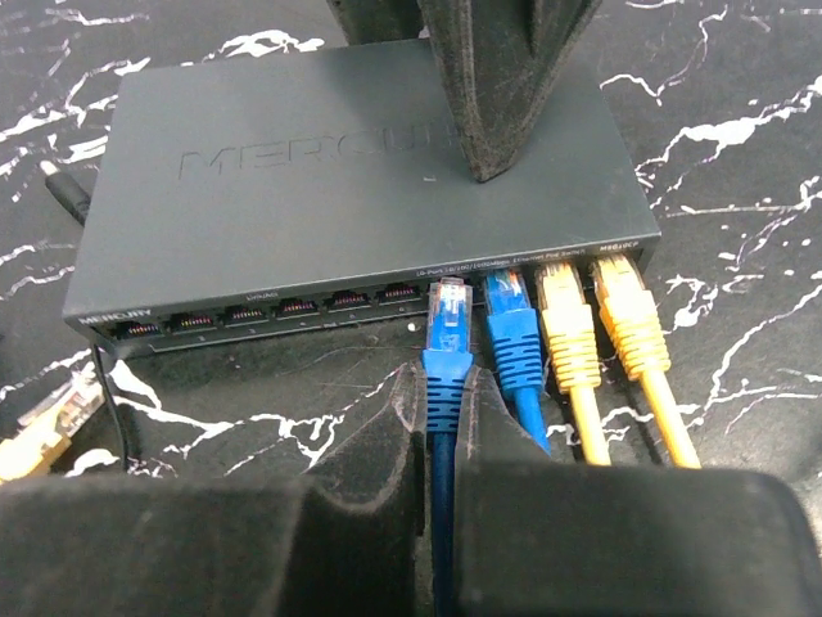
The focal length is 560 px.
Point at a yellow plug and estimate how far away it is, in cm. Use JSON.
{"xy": [564, 309], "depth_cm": 14.9}
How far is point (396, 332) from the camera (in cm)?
16.5
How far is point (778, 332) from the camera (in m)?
0.16
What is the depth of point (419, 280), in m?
0.15
